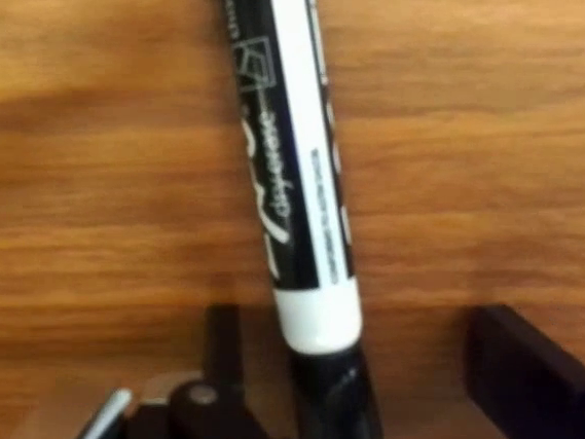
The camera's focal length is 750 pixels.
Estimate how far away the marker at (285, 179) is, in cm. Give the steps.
Actual size ≈ 1.8 cm
Opposite edges: (252, 186), (340, 170)
Size in the image = √((340 - 252)² + (186 - 170)²) = 89 px
Depth = focal length × actual size / size in the image = 750 × 1.8 / 89 = 15.2 cm
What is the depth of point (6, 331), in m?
0.175
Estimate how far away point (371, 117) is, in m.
0.163
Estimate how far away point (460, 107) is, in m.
0.162
